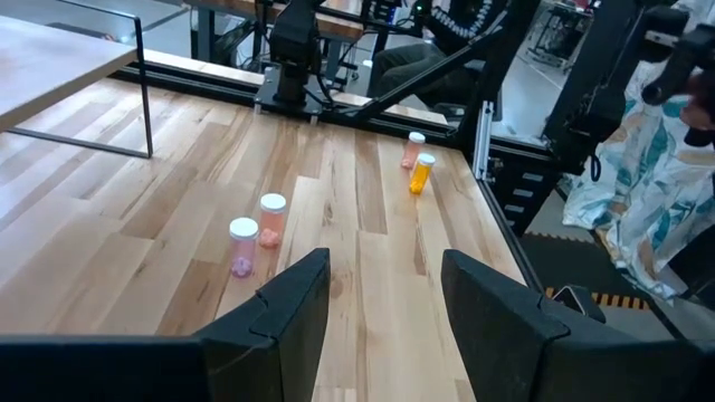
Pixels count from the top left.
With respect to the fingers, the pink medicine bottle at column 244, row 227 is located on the left.
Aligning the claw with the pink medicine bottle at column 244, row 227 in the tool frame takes 12.1 cm left and 8.2 cm down.
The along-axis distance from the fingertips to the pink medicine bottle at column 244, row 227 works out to 21.8 cm.
